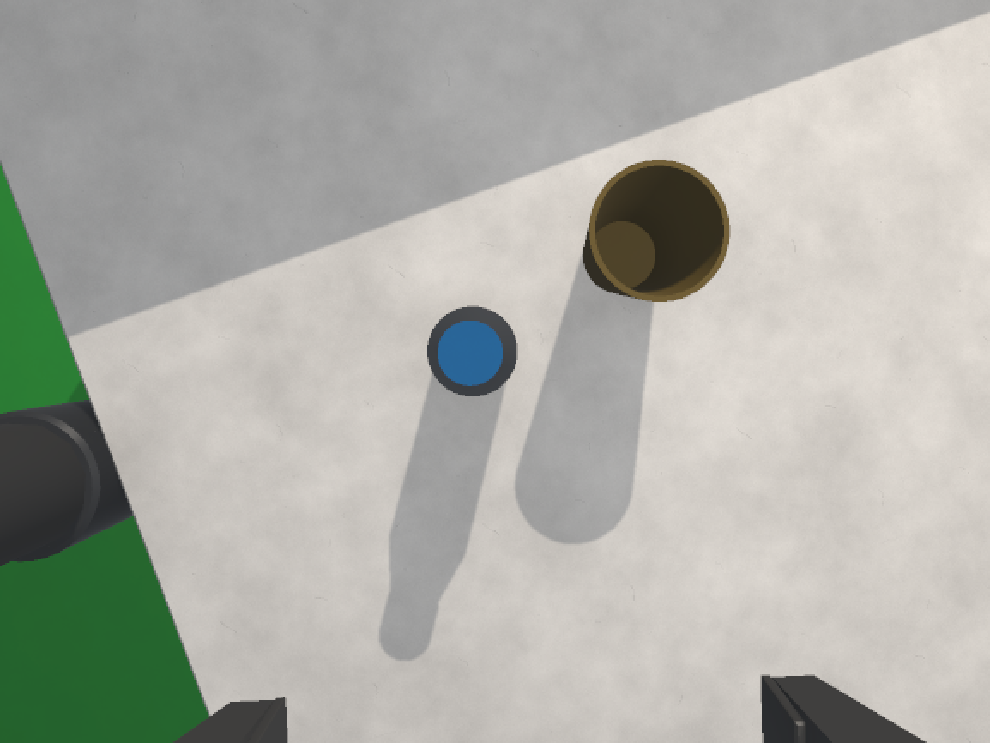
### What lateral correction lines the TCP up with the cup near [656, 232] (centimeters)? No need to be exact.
right 9 centimeters

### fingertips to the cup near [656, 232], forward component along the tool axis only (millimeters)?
351 millimeters

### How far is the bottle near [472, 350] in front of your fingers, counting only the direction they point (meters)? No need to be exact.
0.23 meters

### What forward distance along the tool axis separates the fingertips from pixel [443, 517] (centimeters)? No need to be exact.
36 centimeters

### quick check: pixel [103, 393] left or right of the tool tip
left

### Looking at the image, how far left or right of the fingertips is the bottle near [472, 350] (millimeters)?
left 20 millimeters

